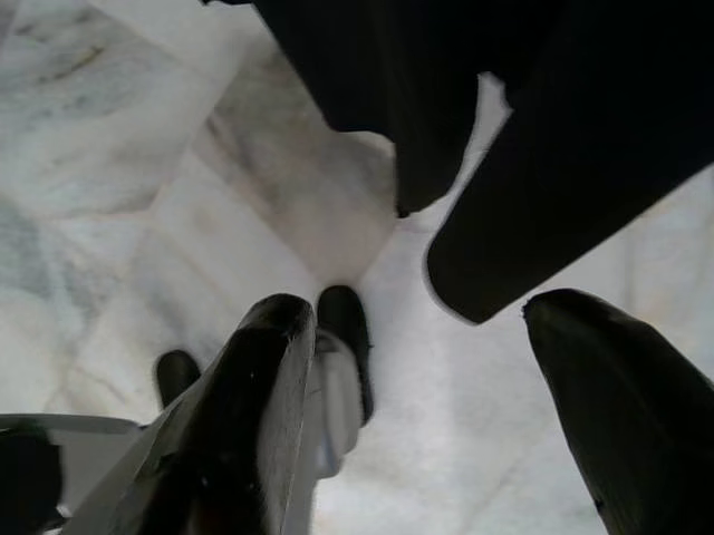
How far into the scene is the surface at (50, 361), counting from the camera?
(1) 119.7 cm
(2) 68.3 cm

2

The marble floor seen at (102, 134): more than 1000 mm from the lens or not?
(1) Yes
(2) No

2

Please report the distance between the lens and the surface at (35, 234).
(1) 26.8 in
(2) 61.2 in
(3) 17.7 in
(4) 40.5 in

1

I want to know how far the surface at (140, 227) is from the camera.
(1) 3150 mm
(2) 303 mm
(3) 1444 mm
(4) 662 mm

4

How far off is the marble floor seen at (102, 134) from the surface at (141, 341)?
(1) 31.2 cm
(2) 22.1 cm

1

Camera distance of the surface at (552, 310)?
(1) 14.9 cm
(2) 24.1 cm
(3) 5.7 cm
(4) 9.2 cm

4

